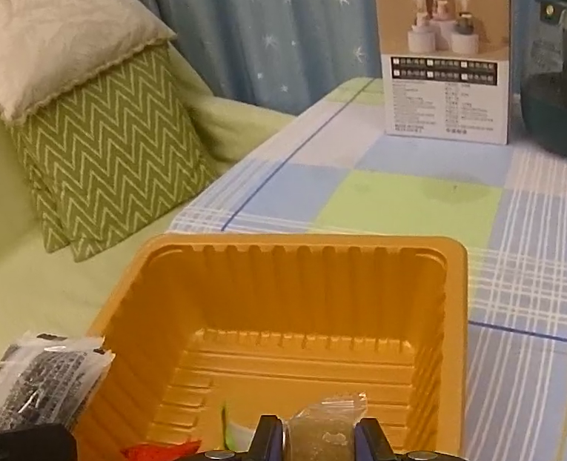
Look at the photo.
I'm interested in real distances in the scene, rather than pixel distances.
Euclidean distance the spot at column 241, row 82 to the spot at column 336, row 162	92.4 centimeters
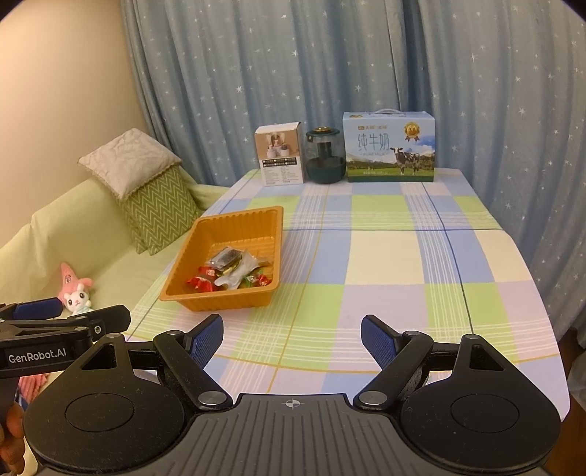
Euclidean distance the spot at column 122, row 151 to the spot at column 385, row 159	128.2 centimeters
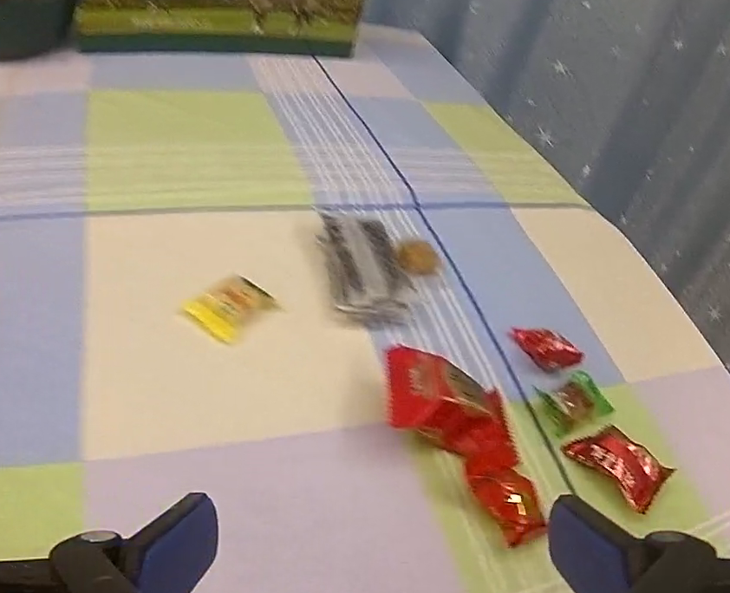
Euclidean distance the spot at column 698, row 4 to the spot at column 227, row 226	80.9 centimeters
